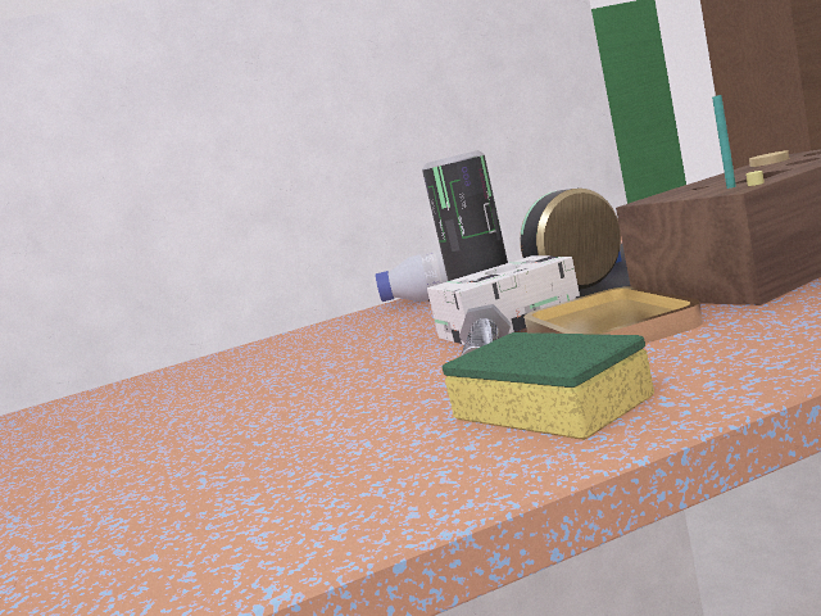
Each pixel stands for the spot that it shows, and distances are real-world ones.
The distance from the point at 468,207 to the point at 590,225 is 109mm.
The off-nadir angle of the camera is 80 degrees.
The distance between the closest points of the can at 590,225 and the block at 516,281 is 7mm.
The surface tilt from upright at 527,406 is 0 degrees.
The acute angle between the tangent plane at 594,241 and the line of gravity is 0 degrees.
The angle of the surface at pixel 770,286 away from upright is 0 degrees.
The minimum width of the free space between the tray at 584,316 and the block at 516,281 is 4mm.
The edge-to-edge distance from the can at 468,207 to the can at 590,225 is 15mm.
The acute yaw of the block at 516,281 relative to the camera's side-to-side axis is 23 degrees.
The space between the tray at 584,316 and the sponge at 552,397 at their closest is 45mm.
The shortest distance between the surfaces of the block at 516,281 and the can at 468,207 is 9mm.
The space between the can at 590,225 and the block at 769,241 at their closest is 70mm.
